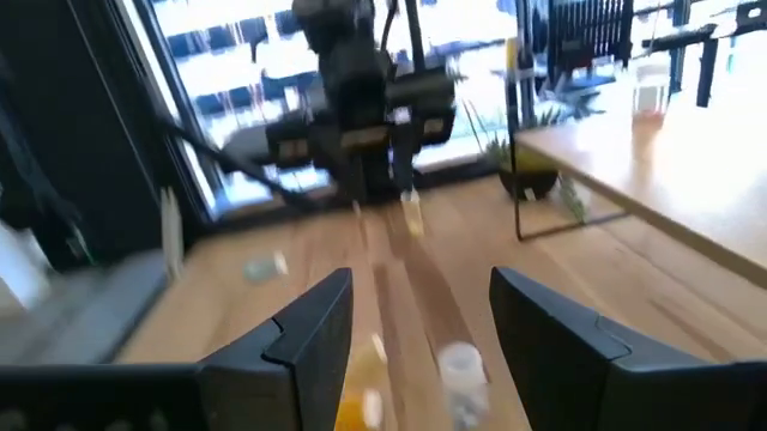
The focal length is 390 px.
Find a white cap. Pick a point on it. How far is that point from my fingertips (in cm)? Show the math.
Where the fingertips would meet: at (429, 282), depth ≈ 10.9 cm
White cap: at (459, 358), depth ≈ 28.5 cm
Forward = object depth − fingertip depth = 28.5 − 10.9 = 17.6 cm
Right of the fingertips ≈ 3.9 cm
Down from the fingertips ≈ 8.6 cm
Straight-line distance = √(forward² + right² + down²) = √(17.6² + 3.9² + 8.6²) = 20.0 cm
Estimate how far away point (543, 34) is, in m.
2.130
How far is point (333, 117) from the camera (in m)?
0.380
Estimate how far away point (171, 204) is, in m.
0.662
